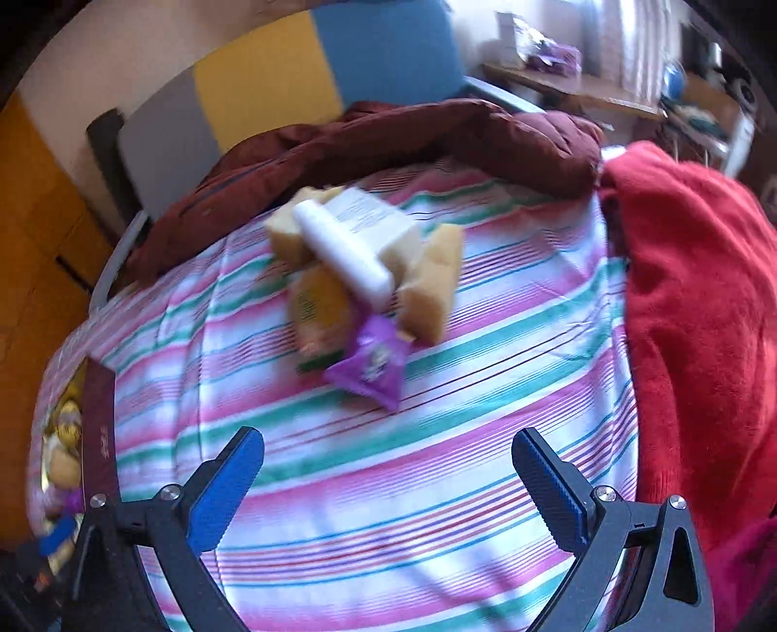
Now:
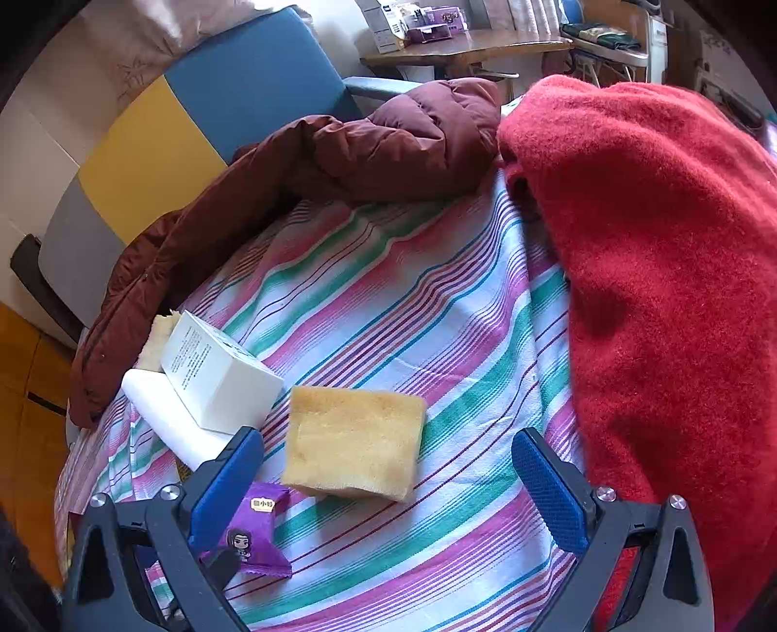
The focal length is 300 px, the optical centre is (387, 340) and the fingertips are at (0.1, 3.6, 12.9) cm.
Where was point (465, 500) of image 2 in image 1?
[556, 367]
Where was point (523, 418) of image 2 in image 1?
[598, 321]
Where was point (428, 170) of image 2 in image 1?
[559, 172]
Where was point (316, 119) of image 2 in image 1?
[491, 105]
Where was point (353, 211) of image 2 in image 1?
[490, 179]
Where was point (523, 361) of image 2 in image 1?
[601, 290]
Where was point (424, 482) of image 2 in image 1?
[530, 349]
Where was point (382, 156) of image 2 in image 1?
[537, 150]
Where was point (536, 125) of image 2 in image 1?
[633, 169]
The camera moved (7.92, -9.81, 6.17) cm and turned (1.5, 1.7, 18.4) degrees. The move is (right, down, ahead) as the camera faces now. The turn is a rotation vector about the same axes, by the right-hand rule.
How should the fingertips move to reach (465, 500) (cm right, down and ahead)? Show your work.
Match in image 1: (556, 367)
Lens distortion: too large to triangulate
Depth by eye ≈ 13.6 cm
Right of the camera ≈ 4.1 cm
Down from the camera ≈ 8.3 cm
Offset = (right, down, depth) - fingertips = (4.1, 8.3, 13.6) - (0.1, 3.6, 12.9) = (4.0, 4.7, 0.7) cm
Between the fingers? no
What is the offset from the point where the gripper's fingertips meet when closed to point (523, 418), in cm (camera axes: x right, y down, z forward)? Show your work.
Match in image 1: (598, 321)
Lens distortion: too large to triangulate
Depth by eye ≈ 13.2 cm
Right of the camera ≈ 6.7 cm
Down from the camera ≈ 3.8 cm
Offset = (right, down, depth) - fingertips = (6.7, 3.8, 13.2) - (0.1, 3.6, 12.9) = (6.6, 0.2, 0.3) cm
Between the fingers? no
